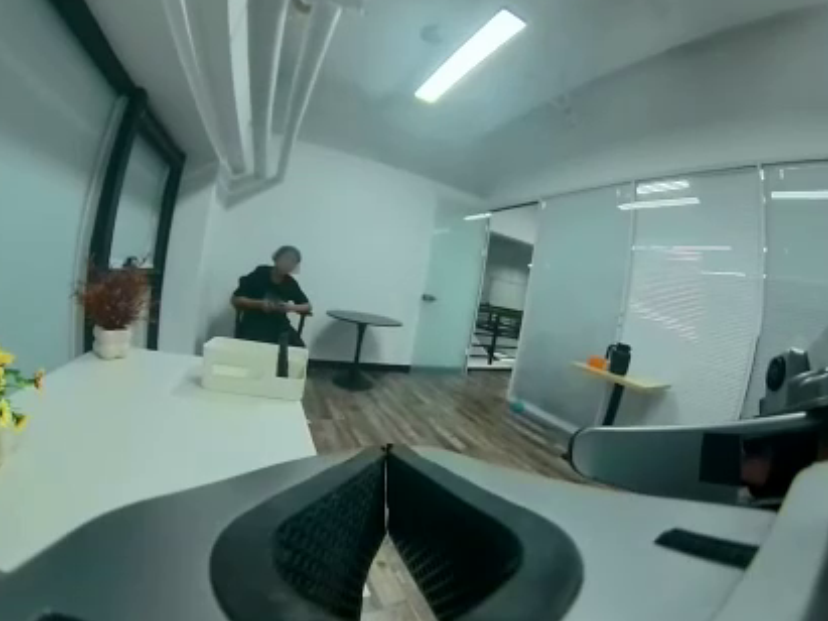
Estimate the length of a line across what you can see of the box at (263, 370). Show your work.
Real span ≈ 25.7 cm
Opposite edges: (201, 362), (305, 376)
Apparent span = √((305 - 201)² + (376 - 362)²) = 105 px
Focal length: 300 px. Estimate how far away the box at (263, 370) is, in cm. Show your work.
Distance from the camera = focal length · real span / apparent span = 300 · 25.7 / 105 = 73.4 cm
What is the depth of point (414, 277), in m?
3.841
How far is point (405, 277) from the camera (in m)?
3.795
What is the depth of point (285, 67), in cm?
255.8
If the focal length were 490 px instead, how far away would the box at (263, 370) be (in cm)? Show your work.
Distance from the camera = focal length · real span / apparent span = 490 · 25.7 / 105 = 119.9 cm
